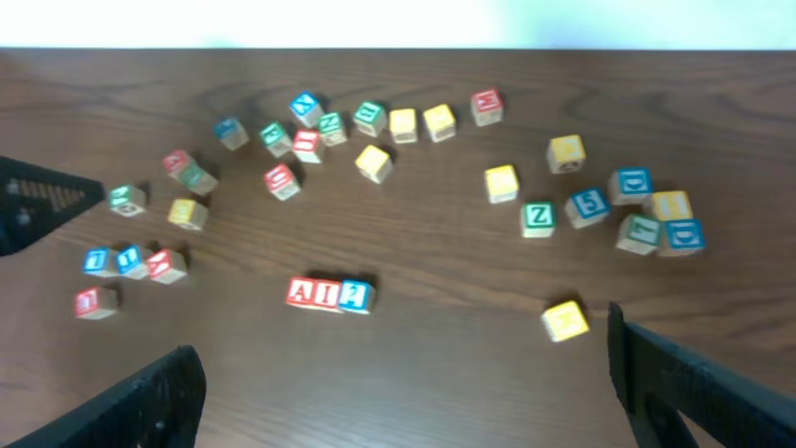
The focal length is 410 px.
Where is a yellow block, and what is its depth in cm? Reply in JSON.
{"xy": [565, 319], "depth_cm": 38.8}
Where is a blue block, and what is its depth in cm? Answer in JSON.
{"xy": [684, 229], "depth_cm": 39.8}
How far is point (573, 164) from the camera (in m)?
0.456
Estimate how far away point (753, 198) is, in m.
0.426
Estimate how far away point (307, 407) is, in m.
0.433
